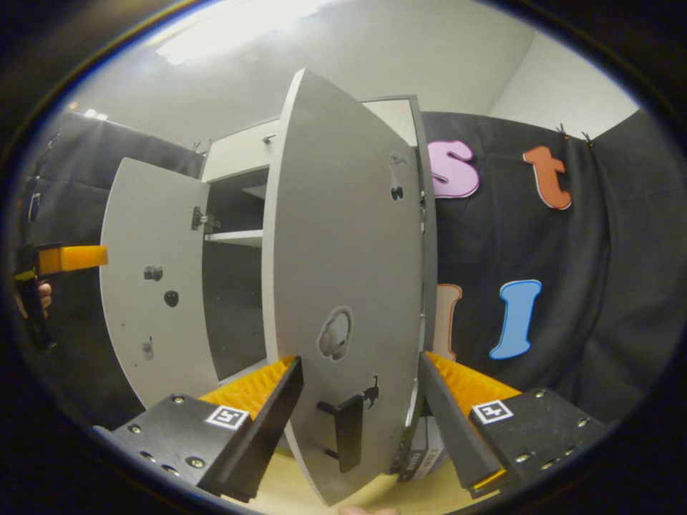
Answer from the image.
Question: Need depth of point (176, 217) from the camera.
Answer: 40.6 cm

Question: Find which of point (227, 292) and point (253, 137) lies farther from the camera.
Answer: point (227, 292)

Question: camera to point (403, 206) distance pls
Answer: 26.9 cm

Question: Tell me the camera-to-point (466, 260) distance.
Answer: 56.3 cm

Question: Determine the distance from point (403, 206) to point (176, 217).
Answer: 46.6 cm

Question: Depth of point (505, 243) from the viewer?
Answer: 52.9 cm

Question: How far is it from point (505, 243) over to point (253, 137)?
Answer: 72.8 cm

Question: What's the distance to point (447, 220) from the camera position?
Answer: 58.2 cm

